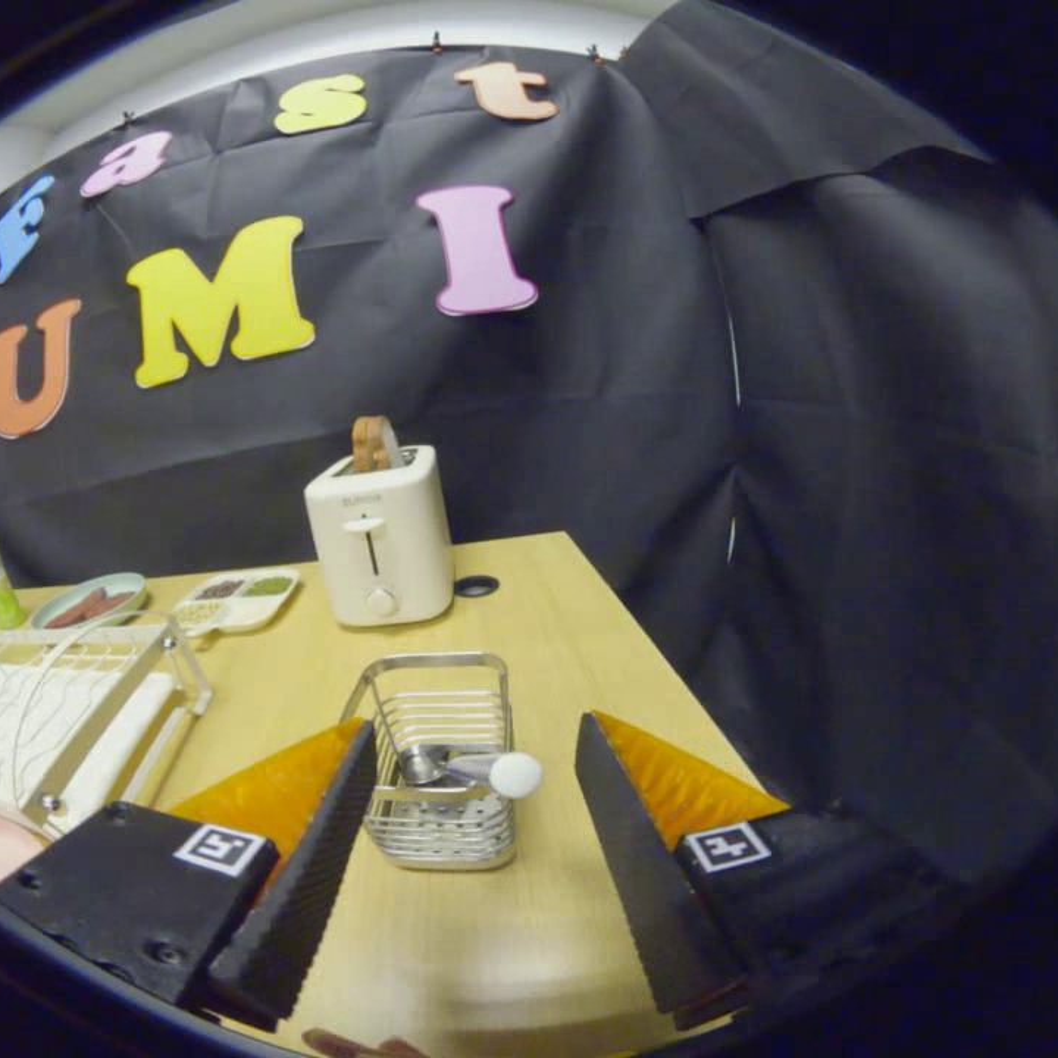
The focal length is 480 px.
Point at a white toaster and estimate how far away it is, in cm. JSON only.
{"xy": [378, 512], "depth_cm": 40.0}
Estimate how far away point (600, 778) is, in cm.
11.5
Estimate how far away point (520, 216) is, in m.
0.607
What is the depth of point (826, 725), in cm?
54.6
